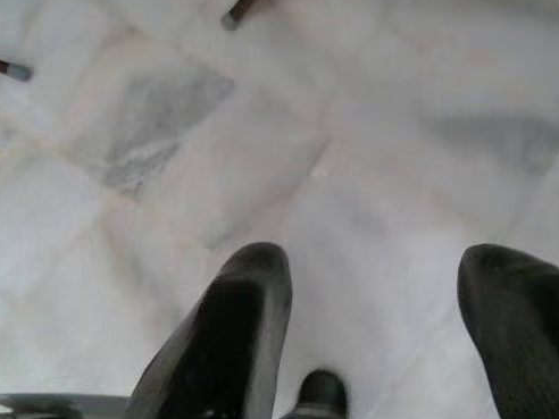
is the camera less than 300 millimetres away from the point at (372, 234)
Answer: No
is the camera less than 1100 millimetres away from the point at (175, 184)
Answer: Yes
is the camera less than 1000 millimetres away from the point at (397, 183)
Answer: Yes
is the camera less than 510 millimetres away from the point at (208, 72)
Answer: No
is the camera less than 360 millimetres away from the point at (407, 158)
Answer: No
is the camera less than 300 millimetres away from the point at (361, 367)
Answer: No
I'd like the distance from the camera to the point at (267, 130). Give it in mm. Just the number.
Answer: 713
